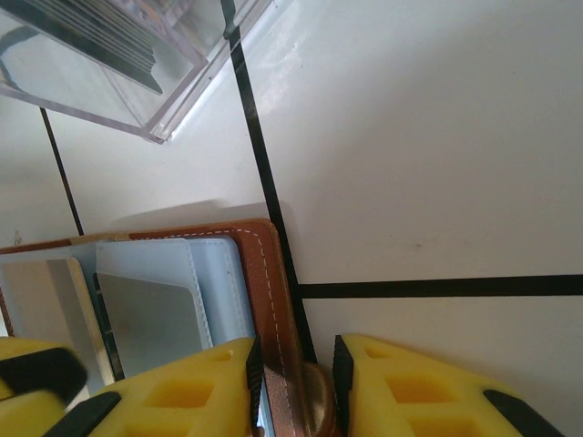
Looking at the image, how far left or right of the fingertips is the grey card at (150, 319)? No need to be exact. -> 5 cm left
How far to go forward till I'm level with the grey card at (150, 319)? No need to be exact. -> 2 cm
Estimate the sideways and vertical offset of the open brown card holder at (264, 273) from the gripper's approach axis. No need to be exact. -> 1 cm left, then 2 cm up
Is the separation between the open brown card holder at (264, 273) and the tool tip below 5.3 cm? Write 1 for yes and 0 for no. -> 1
